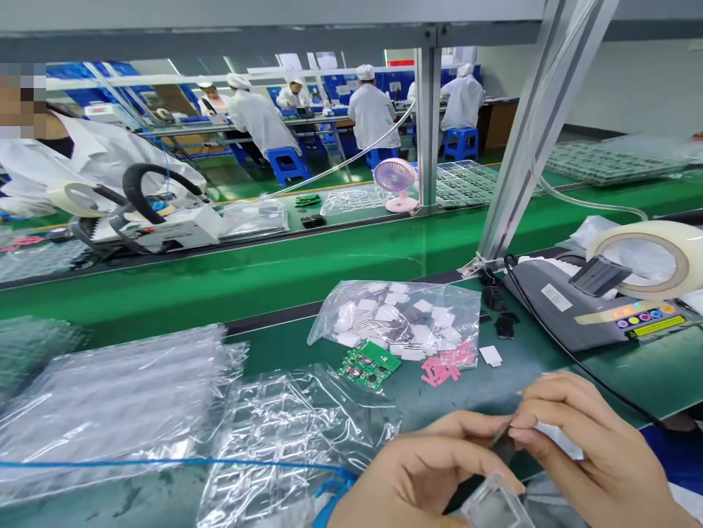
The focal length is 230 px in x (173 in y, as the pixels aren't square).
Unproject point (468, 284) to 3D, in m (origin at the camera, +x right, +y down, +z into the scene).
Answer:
(0.242, 0.057, 0.446)

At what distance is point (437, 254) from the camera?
0.881 m

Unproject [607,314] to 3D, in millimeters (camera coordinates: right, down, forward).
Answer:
(308, 84, 213)

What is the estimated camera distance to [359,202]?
0.858m

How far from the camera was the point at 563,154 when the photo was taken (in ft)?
2.792

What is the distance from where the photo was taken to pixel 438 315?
0.398m

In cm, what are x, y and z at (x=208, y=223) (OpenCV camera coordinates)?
(-38.1, -15.1, 77.6)

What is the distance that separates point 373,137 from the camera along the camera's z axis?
2.825m

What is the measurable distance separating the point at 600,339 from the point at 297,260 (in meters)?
0.926

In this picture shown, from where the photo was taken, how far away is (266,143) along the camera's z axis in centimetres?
300.0

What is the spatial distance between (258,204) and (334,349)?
0.702 meters

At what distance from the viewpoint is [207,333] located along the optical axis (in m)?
0.448

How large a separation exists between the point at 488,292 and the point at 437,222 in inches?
17.45

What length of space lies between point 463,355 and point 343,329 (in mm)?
210

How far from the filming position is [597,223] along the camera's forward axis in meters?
0.304

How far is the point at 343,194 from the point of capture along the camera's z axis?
939 millimetres
